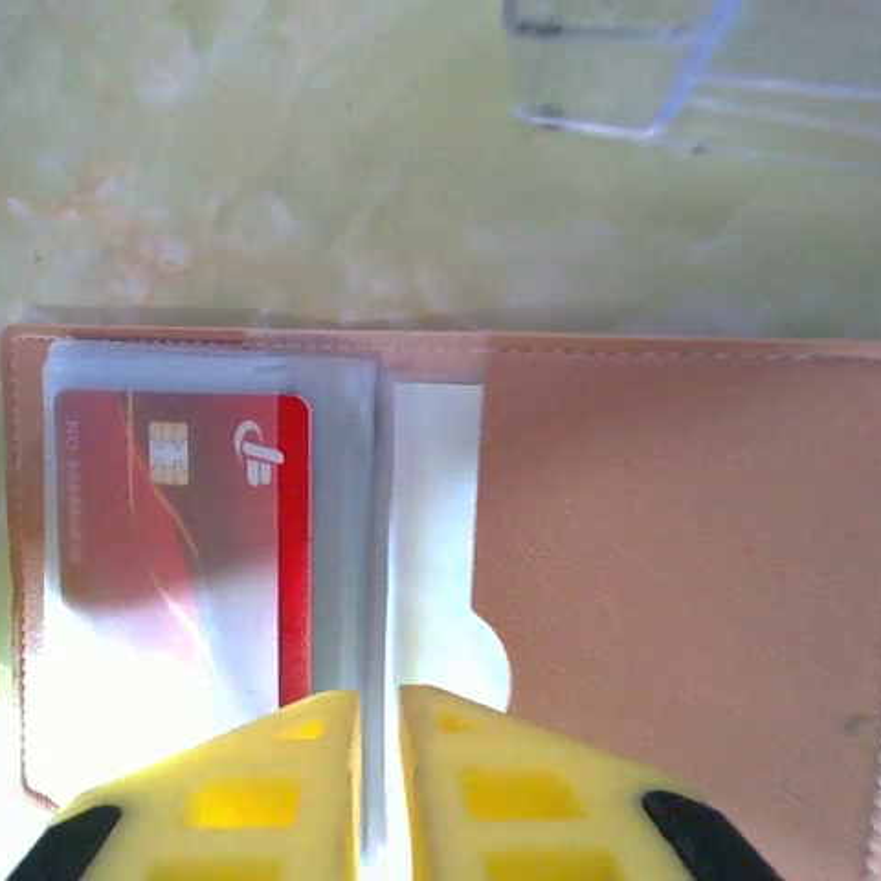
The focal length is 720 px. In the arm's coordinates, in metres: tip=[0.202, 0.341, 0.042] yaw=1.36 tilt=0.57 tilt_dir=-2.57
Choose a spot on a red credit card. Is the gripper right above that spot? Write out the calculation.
Red credit card: pixel (177, 531)
Where the gripper would land: (437, 663)
Gap right in the picture ≈ -0.046 m
Gap up in the picture ≈ 0.021 m
Picture right, in the arm's axes = (cos(yaw), sin(yaw)) = (cos(1.36), sin(1.36)) = (0.209, 0.978)
Picture up, in the arm's axes = (-sin(yaw), cos(yaw)) = (-0.978, 0.209)
Move = gap right × picture right + gap up × picture up = -0.046 × (0.209, 0.978) + 0.021 × (-0.978, 0.209) = (-0.030, -0.041) m
New position = tip + move = (0.202, 0.341) + (-0.030, -0.041) = (0.172, 0.300) m
Distance to move = √((-0.030)² + (-0.041)²) = 0.051 m
Lined up (within 0.02 m)? 0.051 ≥ 0.02, so no
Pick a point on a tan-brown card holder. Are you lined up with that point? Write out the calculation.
Tan-brown card holder: pixel (691, 551)
Where the gripper would land: (437, 663)
Gap right in the picture ≈ 0.037 m
Gap up in the picture ≈ 0.019 m
Picture right, in the arm's axes = (cos(yaw), sin(yaw)) = (cos(1.36), sin(1.36)) = (0.209, 0.978)
Picture up, in the arm's axes = (-sin(yaw), cos(yaw)) = (-0.978, 0.209)
Move = gap right × picture right + gap up × picture up = 0.037 × (0.209, 0.978) + 0.019 × (-0.978, 0.209) = (-0.011, 0.040) m
New position = tip + move = (0.202, 0.341) + (-0.011, 0.040) = (0.191, 0.381) m
Distance to move = √((-0.011)² + 0.040²) = 0.041 m
Lined up (within 0.02 m)? 0.041 ≥ 0.02, so no
